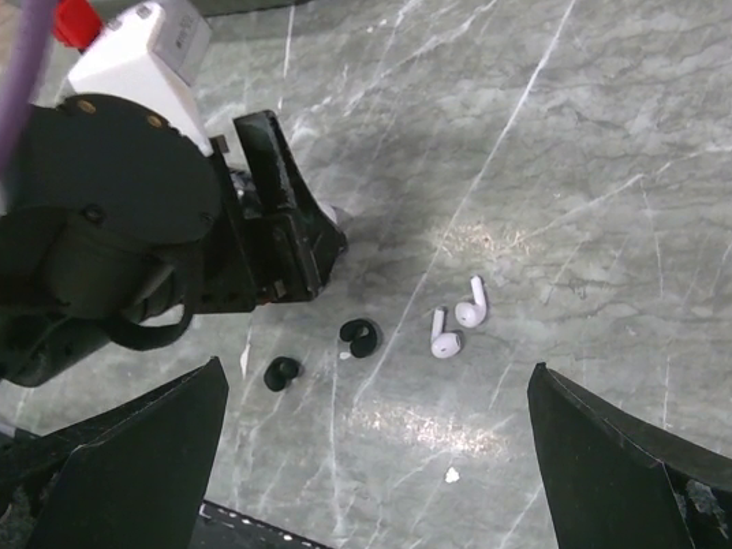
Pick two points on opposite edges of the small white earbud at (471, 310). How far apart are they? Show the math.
True span ~ 2.6 cm
Endpoints: (463, 326), (483, 289)
Span in the image = sqrt((483 - 463)**2 + (326 - 289)**2) = 42 px
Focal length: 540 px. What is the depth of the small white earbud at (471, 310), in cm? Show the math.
Distance from the camera = focal length * true span / span in the image = 540 * 2.6 / 42 = 33.4 cm
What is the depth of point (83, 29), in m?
0.25
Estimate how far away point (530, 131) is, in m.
0.32
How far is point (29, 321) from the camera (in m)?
0.19
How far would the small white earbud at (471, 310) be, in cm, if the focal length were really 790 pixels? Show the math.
Distance from the camera = focal length * true span / span in the image = 790 * 2.6 / 42 = 48.9 cm
